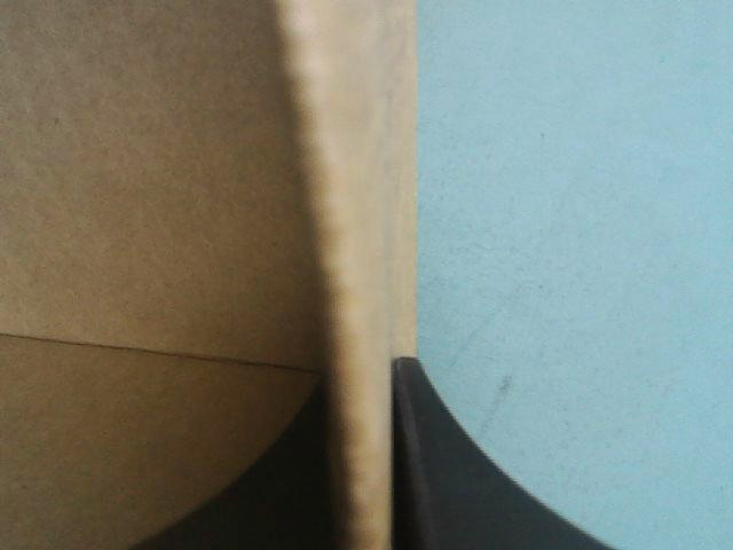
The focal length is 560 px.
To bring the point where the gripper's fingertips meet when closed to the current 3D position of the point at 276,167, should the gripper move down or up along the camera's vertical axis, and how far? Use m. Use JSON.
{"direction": "up", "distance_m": 0.058}

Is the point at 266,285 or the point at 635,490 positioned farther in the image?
the point at 635,490

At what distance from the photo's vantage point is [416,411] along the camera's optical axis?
3.69 inches

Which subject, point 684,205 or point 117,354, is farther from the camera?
point 684,205

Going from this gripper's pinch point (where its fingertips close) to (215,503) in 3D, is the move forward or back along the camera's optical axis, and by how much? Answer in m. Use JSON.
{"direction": "back", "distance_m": 0.055}

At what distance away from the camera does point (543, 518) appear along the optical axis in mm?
67

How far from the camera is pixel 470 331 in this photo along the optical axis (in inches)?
12.83

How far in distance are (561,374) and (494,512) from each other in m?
0.28

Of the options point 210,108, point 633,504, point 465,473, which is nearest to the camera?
point 465,473

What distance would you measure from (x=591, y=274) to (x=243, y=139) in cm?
23.4

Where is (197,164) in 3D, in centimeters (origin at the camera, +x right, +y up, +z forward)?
(-5.4, 2.7, 18.5)

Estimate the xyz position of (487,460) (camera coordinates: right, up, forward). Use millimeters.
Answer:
(17, -30, 80)

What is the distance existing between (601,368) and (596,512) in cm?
7.9

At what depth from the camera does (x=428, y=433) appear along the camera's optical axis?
0.288ft

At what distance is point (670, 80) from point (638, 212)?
8.5cm

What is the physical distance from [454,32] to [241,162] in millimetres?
213

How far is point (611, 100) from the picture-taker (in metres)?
0.34

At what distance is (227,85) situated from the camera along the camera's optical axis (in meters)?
0.18

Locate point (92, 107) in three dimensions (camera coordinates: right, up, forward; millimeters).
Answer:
(-86, 44, 180)

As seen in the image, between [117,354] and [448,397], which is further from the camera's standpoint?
[448,397]

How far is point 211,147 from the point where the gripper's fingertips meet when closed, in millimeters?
102

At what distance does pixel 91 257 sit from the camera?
19.6 cm

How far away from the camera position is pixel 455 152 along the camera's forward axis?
0.34 meters

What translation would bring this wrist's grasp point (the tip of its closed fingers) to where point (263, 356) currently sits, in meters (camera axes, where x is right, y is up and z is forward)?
(-0.037, -0.007, 0.080)

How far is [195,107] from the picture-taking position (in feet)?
0.59

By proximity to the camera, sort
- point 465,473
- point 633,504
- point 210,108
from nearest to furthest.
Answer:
point 465,473
point 210,108
point 633,504

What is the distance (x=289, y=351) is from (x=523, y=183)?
0.647ft
